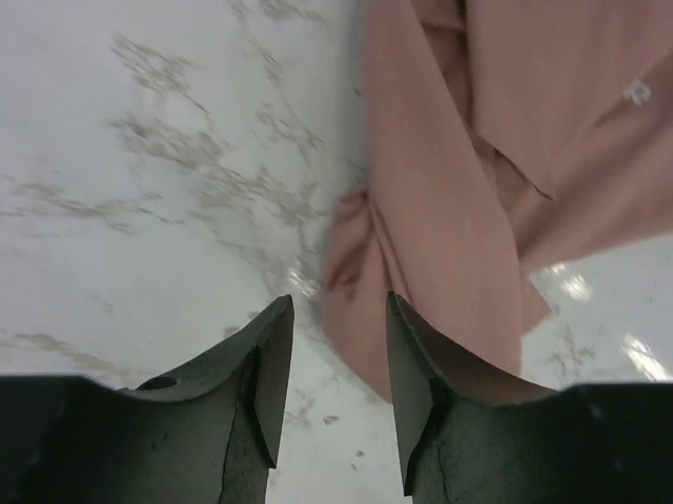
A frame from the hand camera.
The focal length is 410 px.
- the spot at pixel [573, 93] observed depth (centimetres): 24.8
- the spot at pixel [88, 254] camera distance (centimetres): 26.5
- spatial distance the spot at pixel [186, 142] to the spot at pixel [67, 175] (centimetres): 7.9
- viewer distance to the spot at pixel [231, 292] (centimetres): 27.0
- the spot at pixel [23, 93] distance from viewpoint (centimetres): 24.9
